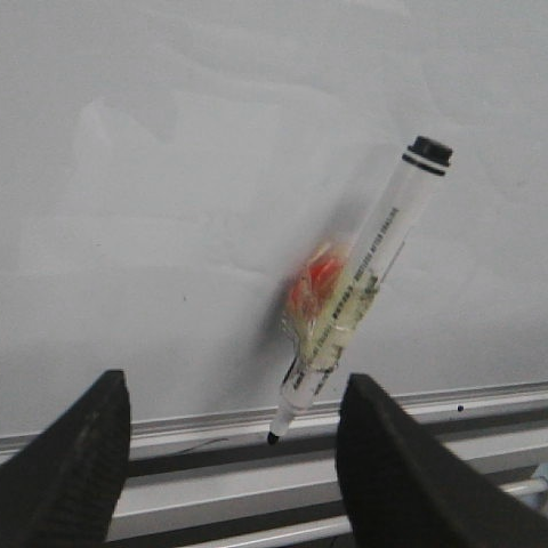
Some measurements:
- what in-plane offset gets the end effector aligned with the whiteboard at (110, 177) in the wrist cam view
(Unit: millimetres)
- The offset is 36 mm left and 35 mm up.
